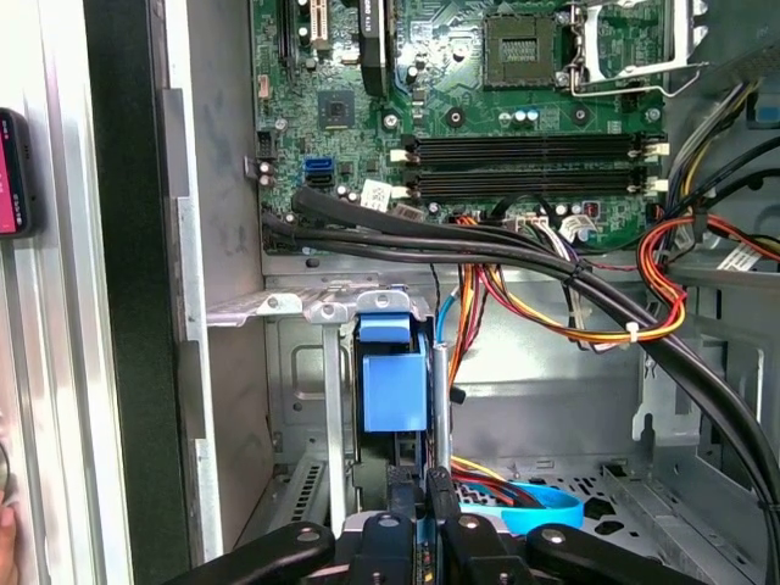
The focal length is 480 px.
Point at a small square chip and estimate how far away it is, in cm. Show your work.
Pixel: (334, 104)
Edge pixels: (336, 90), (336, 128)
Size in pixels = 128 − 90 = 38 px
Physical size ≈ 2.3 cm
Distance = focal length × physical size ÷ size in pixels = 480 × 2.3 ÷ 38 = 29.1 cm
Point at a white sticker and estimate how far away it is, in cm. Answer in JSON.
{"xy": [374, 198], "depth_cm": 22.7}
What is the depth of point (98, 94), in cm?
13.8
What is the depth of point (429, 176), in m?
0.287
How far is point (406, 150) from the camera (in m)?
0.281
